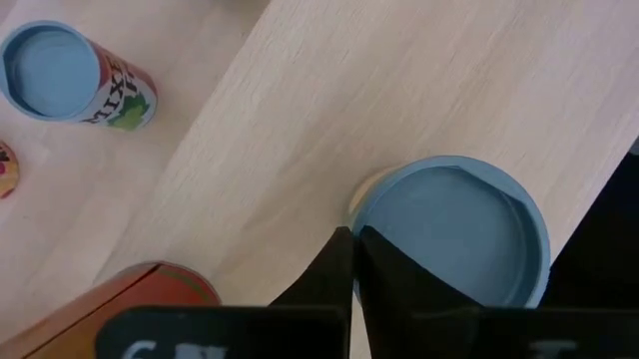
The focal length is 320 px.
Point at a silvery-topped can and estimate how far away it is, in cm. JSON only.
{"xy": [70, 83], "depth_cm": 21.5}
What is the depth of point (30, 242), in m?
0.30
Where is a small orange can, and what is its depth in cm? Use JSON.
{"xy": [154, 283], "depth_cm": 14.2}
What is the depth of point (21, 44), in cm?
21.1
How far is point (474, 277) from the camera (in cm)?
11.7
